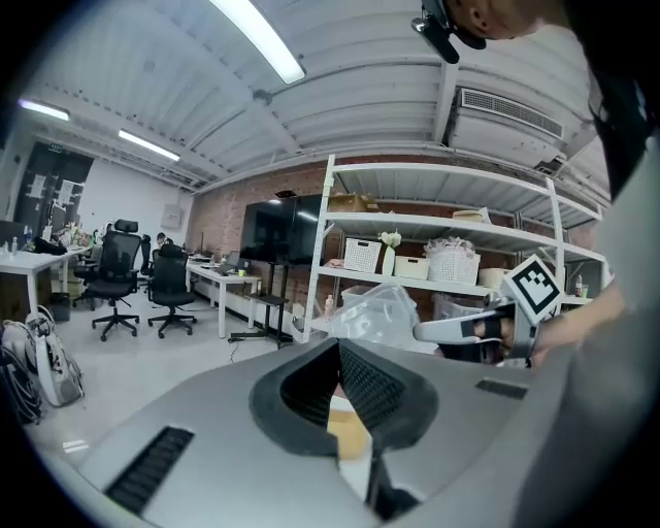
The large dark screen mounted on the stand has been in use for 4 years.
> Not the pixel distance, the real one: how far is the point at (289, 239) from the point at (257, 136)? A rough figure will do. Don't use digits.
six feet
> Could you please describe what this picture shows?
The picture shows a wide-angle view of an indoor workspace with a gripper in the foreground, a person at the right, and desks, office chairs, a large dark screen and white storage shelves in the background.
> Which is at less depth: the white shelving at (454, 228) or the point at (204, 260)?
the white shelving at (454, 228)
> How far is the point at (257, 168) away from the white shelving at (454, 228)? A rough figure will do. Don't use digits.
nine feet
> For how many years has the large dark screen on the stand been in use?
The large dark screen has been in use for 4 years.
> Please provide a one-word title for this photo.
Workspace
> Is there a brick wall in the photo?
Yes, there is.
